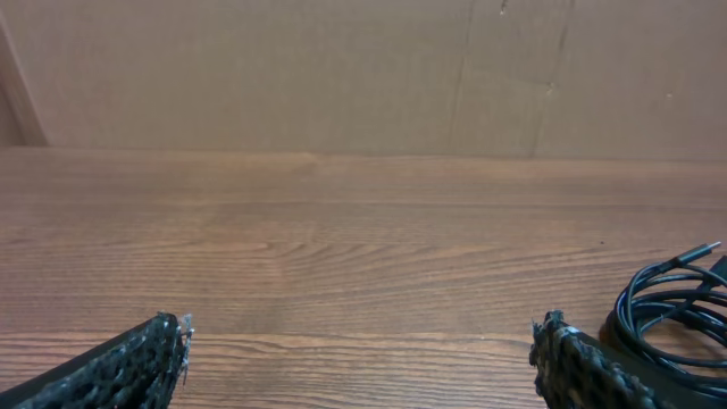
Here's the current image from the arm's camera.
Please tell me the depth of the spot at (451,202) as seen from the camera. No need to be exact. Approximately 49 centimetres
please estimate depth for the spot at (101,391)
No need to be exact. Approximately 7 centimetres
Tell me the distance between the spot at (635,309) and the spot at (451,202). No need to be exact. Approximately 23 centimetres
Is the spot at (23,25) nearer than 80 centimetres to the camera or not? Yes
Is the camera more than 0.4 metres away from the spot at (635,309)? No
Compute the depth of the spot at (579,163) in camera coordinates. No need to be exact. Approximately 62 centimetres
